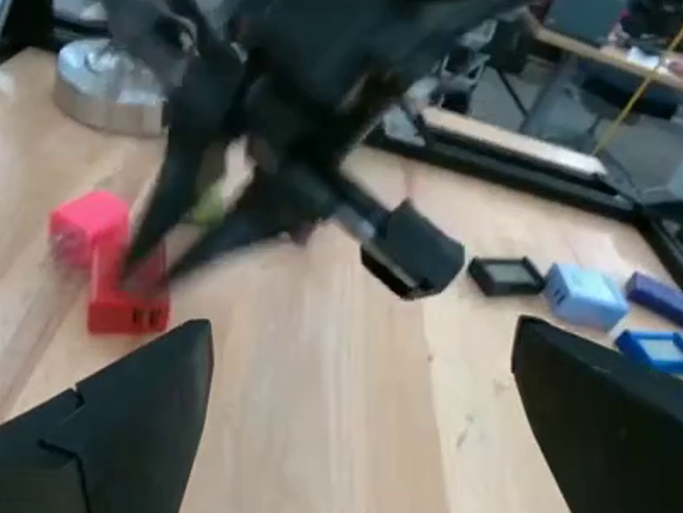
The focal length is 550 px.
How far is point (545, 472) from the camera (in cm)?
32.5
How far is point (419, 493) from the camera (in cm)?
29.2
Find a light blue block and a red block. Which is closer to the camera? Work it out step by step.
Light blue block: pixel (586, 300), depth ≈ 43.9 cm
Red block: pixel (91, 219), depth ≈ 33.4 cm
Depths: 33.4 < 43.9
Closer: red block
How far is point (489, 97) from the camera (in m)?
3.19
